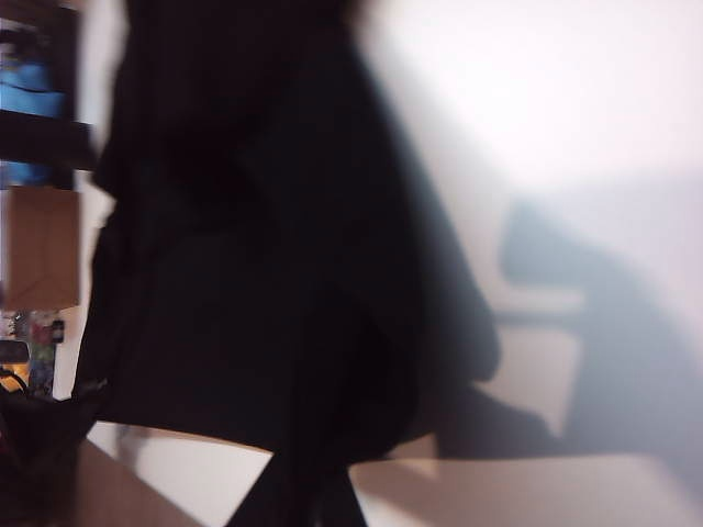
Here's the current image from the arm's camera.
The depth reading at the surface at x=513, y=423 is 147 mm.
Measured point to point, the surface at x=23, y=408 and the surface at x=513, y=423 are 448 mm apart.
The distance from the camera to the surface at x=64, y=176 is 812 mm.
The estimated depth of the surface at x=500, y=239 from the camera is 148 mm.
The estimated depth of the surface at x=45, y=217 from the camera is 744 mm.
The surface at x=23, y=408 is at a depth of 433 mm.
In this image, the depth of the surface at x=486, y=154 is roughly 150 mm.
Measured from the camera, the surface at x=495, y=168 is 146 mm away.
